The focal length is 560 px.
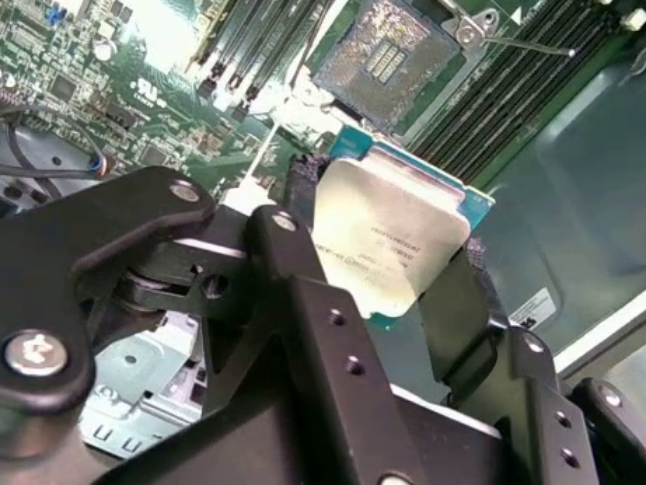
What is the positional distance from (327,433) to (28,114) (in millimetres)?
311

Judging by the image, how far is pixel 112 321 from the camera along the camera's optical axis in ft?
0.349

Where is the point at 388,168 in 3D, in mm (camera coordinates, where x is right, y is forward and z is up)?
(18, 149, 20)

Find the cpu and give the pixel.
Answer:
[386, 246]

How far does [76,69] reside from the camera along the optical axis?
29.8cm

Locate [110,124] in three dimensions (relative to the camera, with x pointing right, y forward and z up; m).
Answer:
(-0.119, 0.314, 0.066)

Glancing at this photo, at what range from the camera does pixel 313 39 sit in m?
0.279

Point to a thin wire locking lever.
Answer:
(526, 45)

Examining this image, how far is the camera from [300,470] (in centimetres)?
6.8

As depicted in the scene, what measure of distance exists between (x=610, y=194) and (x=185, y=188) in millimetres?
193

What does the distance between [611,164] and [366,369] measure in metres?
0.209

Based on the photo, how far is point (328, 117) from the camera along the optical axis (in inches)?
11.72

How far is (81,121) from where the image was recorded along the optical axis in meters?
0.314

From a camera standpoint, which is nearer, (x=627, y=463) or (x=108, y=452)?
(x=627, y=463)

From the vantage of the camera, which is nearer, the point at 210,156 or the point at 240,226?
the point at 240,226

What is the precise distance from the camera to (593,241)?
0.737 feet

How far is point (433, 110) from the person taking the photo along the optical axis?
297 millimetres

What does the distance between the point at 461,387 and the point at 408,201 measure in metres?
0.050

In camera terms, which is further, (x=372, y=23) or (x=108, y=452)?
(x=108, y=452)
